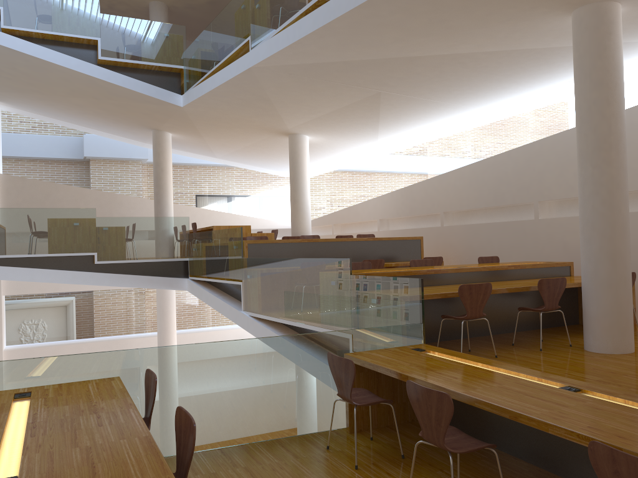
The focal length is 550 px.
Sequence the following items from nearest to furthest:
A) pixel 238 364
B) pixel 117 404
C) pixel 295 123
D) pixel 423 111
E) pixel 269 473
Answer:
pixel 117 404 < pixel 269 473 < pixel 238 364 < pixel 423 111 < pixel 295 123

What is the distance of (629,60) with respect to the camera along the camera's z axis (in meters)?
6.78

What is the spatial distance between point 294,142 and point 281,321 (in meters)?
5.54

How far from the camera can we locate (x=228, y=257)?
849 centimetres

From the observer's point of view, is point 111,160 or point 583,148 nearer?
point 583,148

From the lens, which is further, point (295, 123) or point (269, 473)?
point (295, 123)

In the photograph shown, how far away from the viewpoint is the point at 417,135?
11.0m

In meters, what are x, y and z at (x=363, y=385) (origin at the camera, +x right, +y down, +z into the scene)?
(0.35, 1.14, 4.29)

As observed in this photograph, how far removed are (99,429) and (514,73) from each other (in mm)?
6750

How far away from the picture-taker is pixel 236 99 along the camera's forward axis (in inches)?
367

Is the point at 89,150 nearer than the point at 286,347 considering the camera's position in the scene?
No

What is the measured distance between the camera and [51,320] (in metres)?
13.4

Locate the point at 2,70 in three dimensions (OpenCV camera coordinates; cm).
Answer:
(-591, -315, 1030)

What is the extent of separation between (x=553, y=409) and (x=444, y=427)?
536 mm

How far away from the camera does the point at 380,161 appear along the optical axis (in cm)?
1221

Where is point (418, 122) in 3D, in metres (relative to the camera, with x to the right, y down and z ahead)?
(1.79, -2.11, 9.97)

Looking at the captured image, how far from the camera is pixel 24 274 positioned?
9.08 m

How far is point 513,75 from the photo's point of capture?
7.44m

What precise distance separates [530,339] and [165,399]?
3.95m

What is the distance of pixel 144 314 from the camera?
1439cm

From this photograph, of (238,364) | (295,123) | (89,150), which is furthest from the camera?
(89,150)

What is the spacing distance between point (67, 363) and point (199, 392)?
0.90 m

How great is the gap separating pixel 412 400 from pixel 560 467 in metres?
1.14
